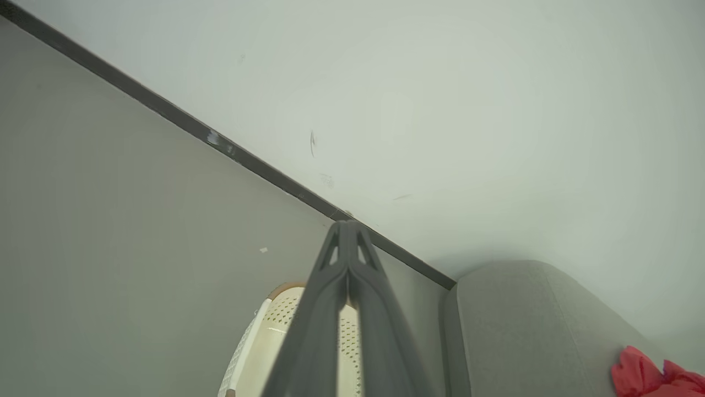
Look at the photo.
> Is pixel (533, 371) less than 9 inches from the camera? (Y/N)
N
> the camera and pixel (567, 343) more than 10 inches apart? (Y/N)
Y
> Please tell me the depth of pixel (258, 248) as seen from the camera. Measure in inches. Round it.
24 inches
> how far away is pixel (551, 338) from the camera in this shot
Measure in inches. Round it.
20 inches
> From the camera, how far is pixel (403, 197), in inches? Round it.
27 inches
